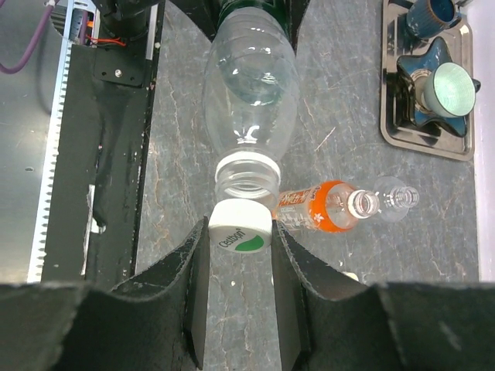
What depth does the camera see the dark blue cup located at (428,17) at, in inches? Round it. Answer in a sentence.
The camera is separated from the dark blue cup located at (428,17) by 24 inches.
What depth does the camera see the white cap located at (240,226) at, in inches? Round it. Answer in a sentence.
The camera is separated from the white cap located at (240,226) by 5 inches.
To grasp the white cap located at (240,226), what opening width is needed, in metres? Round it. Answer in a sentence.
The span of the white cap located at (240,226) from edge to edge is 0.03 metres.
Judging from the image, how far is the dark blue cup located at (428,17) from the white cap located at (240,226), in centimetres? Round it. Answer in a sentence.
The white cap located at (240,226) lies at a distance from the dark blue cup located at (428,17) of about 71 centimetres.
